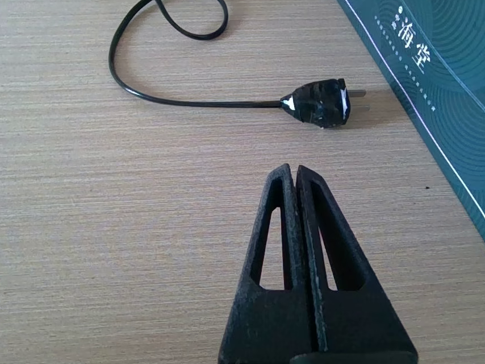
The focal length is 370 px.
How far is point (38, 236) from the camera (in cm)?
20.9
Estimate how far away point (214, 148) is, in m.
0.236
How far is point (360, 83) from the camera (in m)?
0.264
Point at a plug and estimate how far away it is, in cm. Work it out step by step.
Position in the image: (318, 102)
Endpoints: (320, 80), (328, 127)
Span in pixels = √((328 − 320)² + (127 − 80)²) = 48 px
Real span ≈ 3.0 cm
Depth = focal length × real span ÷ span in pixels = 370 × 3.0 ÷ 48 = 23.1 cm
